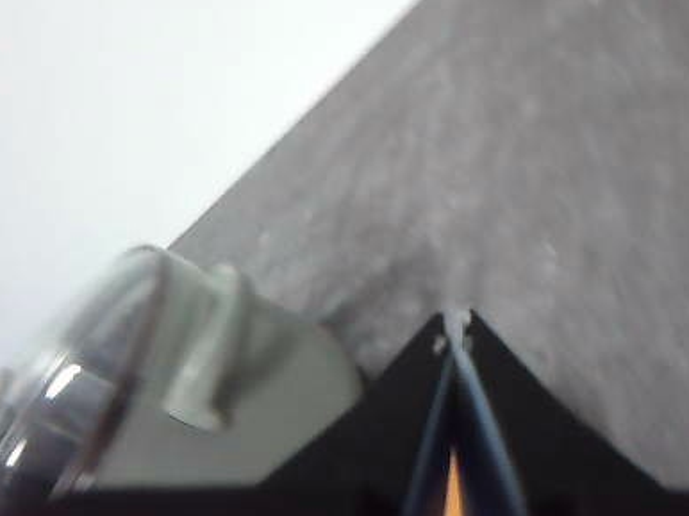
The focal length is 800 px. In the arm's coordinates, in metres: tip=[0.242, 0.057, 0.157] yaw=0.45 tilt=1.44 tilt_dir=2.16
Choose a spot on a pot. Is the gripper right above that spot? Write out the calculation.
Pot: at (140, 377)
Where the gripper would land: right of the picture
Gap right in the picture ≈ -0.200 m
Gap up in the picture ≈ 0.138 m
Picture right, in the arm's axes = (cos(yaw), sin(yaw)) = (cos(0.45), sin(0.45)) = (0.900, 0.435)
Picture up, in the arm's axes = (-sin(yaw), cos(yaw)) = (-0.435, 0.900)
Move = gap right × picture right + gap up × picture up = -0.200 × (0.900, 0.435) + 0.138 × (-0.435, 0.900) = (-0.240, 0.037) m
Goal = tip + move = (0.242, 0.057) + (-0.240, 0.037) = (0.002, 0.094) m
Distance to move = √((-0.240)² + 0.037²) = 0.243 m
Lined up (within 0.02 m)? 0.243 ≥ 0.02, so no
